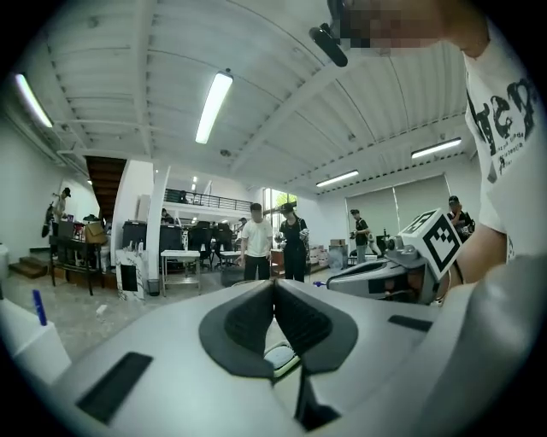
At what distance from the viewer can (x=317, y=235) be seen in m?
6.13

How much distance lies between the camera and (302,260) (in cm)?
209.1

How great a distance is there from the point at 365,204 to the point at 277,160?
402.5cm

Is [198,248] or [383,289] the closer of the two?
[383,289]

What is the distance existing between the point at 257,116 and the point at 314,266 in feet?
16.20

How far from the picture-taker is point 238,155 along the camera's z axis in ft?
9.62

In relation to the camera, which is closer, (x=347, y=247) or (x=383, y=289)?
(x=383, y=289)

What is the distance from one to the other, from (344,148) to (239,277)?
4117mm

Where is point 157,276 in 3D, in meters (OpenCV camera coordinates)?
(-2.337, 1.201, 1.971)

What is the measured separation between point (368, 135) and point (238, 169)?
3.41 m

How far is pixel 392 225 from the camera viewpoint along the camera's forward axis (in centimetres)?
378.6

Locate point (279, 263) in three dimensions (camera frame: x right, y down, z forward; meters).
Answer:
(0.187, 1.413, 3.812)

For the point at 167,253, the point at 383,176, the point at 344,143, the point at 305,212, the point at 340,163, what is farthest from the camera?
the point at 305,212

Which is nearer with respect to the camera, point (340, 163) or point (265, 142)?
point (265, 142)

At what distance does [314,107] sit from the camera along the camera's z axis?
1623mm

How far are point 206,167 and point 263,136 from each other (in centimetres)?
182.4

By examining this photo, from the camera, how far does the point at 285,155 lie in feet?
9.97

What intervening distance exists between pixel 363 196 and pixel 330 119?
158.37 inches

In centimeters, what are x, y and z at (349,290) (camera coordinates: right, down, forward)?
(11.1, 10.6, 15.6)

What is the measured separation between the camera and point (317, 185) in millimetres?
3933

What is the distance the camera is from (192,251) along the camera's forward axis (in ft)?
8.66

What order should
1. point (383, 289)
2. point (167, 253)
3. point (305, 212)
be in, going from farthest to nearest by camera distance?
point (305, 212) → point (167, 253) → point (383, 289)

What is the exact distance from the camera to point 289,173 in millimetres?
3978
